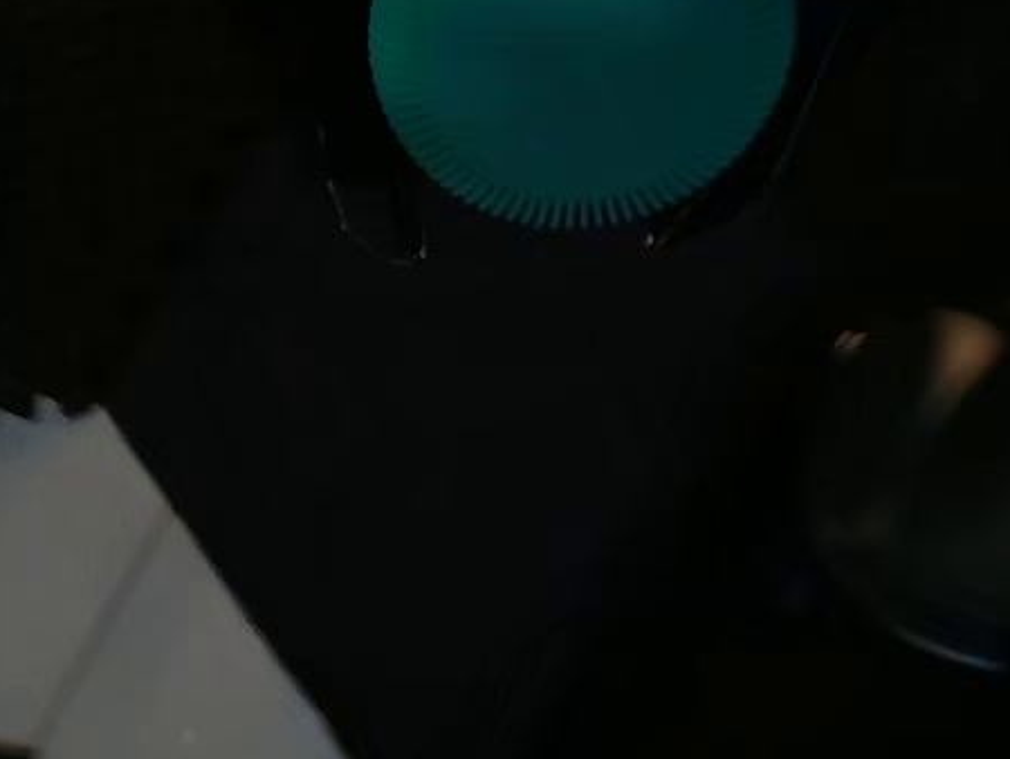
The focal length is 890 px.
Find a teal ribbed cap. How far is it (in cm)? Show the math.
Pixel: (582, 28)
Edges: (371, 10), (795, 10)
Size in the image = 795 - 371 = 424 px
Physical size ≈ 3.2 cm
Distance = focal length · physical size / size in the image = 890 · 3.2 / 424 = 6.7 cm
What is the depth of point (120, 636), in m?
0.653
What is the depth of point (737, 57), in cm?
6.6
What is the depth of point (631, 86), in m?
0.066
